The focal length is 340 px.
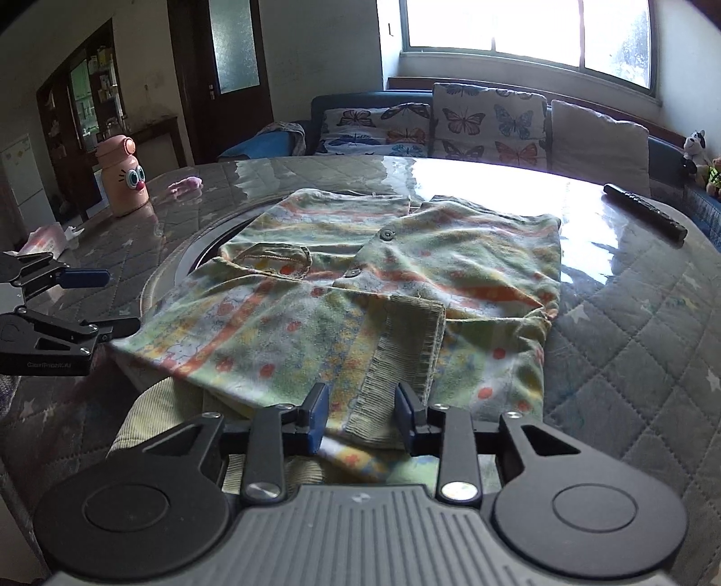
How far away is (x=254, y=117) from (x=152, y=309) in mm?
2538

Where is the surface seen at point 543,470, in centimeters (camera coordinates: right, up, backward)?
(3.9, -3.3, -5.7)

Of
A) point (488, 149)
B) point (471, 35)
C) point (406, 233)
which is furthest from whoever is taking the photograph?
point (471, 35)

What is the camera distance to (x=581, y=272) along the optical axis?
0.256 meters

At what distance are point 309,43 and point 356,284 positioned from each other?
2101 mm

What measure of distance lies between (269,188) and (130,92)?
119.34 inches

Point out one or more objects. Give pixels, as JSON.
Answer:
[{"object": "black remote", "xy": [644, 211]}]

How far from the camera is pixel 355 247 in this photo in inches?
11.94

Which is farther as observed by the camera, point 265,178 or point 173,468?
point 265,178

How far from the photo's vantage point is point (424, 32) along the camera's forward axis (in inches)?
72.79

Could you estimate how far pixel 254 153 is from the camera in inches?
53.93

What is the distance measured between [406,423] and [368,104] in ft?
6.344

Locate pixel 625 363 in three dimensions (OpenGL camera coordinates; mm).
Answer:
(183, -35, -175)

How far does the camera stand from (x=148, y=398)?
0.510 feet

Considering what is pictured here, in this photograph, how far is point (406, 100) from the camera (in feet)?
5.088

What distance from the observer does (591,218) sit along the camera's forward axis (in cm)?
34.2

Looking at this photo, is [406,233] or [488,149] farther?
[488,149]

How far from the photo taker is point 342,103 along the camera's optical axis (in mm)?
1661
